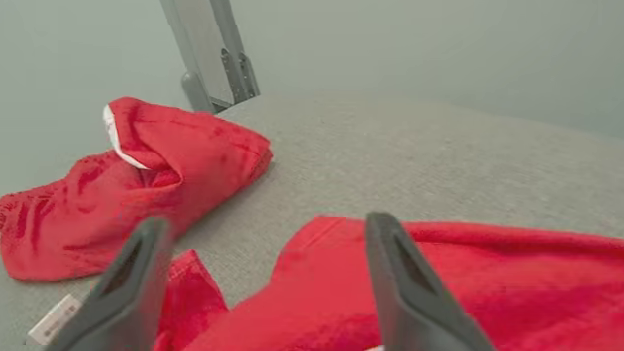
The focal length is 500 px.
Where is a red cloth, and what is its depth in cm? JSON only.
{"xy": [101, 209], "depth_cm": 34.5}
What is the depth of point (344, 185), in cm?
35.0
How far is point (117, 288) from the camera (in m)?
0.09
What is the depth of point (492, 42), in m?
0.65
